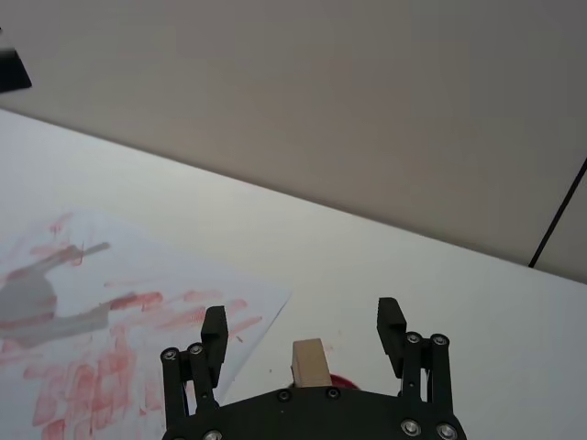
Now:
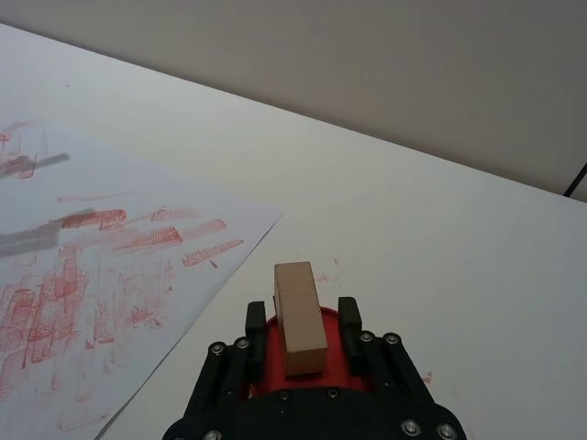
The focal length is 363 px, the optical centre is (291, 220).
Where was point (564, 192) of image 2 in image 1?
[529, 263]
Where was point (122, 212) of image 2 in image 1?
[159, 294]
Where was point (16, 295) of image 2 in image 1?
[78, 371]
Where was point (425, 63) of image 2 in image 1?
[404, 163]
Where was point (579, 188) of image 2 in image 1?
[540, 258]
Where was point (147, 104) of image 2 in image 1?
[172, 194]
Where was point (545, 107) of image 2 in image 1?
[502, 199]
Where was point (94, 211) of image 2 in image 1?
[136, 294]
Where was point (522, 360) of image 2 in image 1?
[498, 415]
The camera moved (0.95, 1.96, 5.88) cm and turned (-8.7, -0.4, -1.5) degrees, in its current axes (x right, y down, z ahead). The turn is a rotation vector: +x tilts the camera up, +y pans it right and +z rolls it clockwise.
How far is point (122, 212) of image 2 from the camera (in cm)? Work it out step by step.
Match in image 1: (159, 294)
Lens distortion: small
With the camera's turn undone = (159, 294) rotated by (8.7, 0.4, 1.5) degrees = (163, 234)
Parallax in x = 163 - 122 = 41 px
Pixels from centre = 163 - 291 = -128 px
Depth = (focal length * move right - pixels from centre * move ahead) / parallax = (363 * 0.95 - (-128) * 5.88) / 41 = (344.85 - (-752.64)) / 41 = 1097.49 / 41 = 26.8 cm
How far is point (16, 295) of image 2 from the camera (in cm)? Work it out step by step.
Match in image 1: (78, 371)
Lens distortion: small
With the camera's turn undone = (78, 371) rotated by (8.7, 0.4, 1.5) degrees = (88, 304)
Parallax in x = 88 - 16 = 72 px
Pixels from centre = 88 - 291 = -203 px
Depth = (focal length * move right - pixels from centre * move ahead) / parallax = (363 * 0.95 - (-203) * 5.88) / 72 = (344.85 - (-1193.64)) / 72 = 1538.49 / 72 = 21.4 cm
